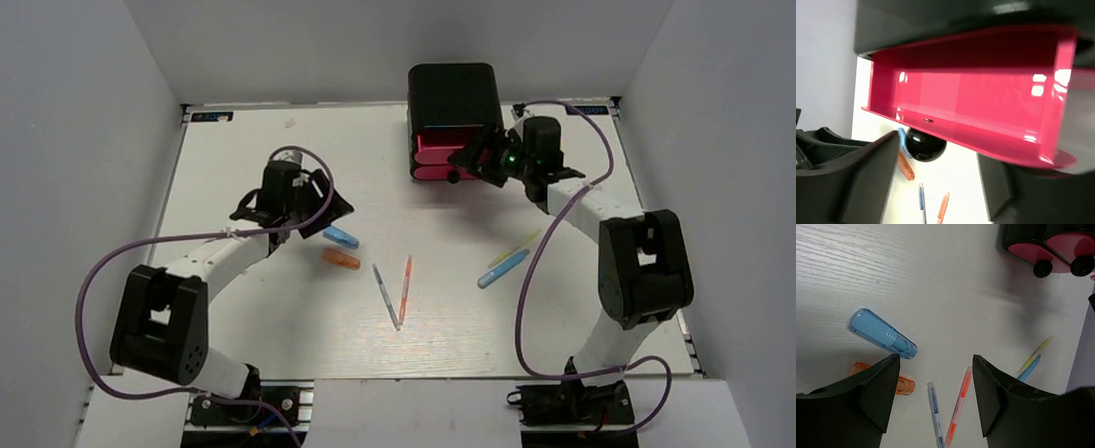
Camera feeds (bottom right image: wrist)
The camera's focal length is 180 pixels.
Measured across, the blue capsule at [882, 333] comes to 2.7 cm.
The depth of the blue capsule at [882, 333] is 19.7 cm.
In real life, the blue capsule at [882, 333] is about 8.6 cm long.
